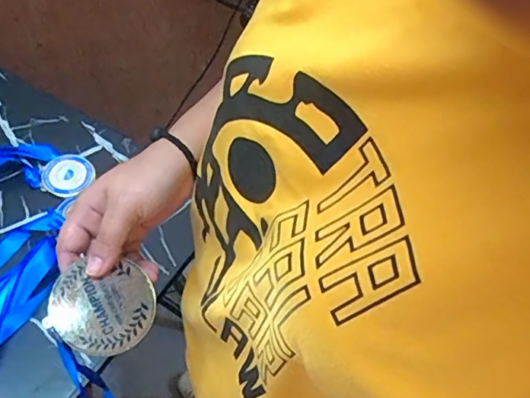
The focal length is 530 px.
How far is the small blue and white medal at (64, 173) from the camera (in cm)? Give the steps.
Edges: (40, 176), (95, 176)
Real size ≈ 8.1 cm
Size in pixels = 95 - 40 = 55 px
Depth = focal length × real size / size in pixels = 530 × 8.1 / 55 = 78.1 cm
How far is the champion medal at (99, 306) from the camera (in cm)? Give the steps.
Edges: (47, 307), (156, 307)
Real size ≈ 8.0 cm
Size in pixels = 156 - 47 = 109 px
Depth = focal length × real size / size in pixels = 530 × 8.0 / 109 = 38.9 cm
